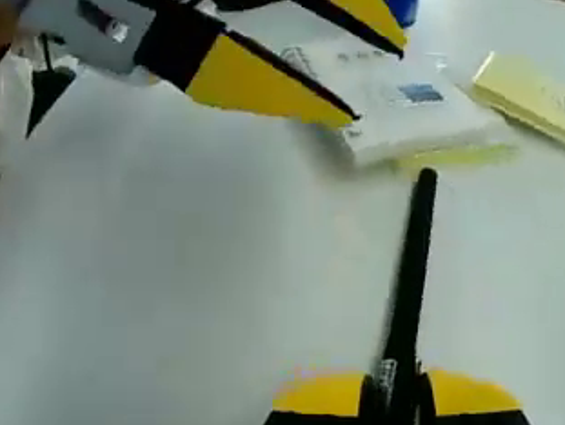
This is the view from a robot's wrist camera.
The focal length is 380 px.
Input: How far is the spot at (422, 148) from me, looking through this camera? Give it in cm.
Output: 17.0
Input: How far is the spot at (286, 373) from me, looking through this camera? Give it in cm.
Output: 12.8
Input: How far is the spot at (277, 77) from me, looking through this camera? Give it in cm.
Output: 10.1
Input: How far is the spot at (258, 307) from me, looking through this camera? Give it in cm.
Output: 14.7
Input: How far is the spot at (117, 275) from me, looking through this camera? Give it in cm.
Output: 16.3
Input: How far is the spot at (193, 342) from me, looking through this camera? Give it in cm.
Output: 14.0
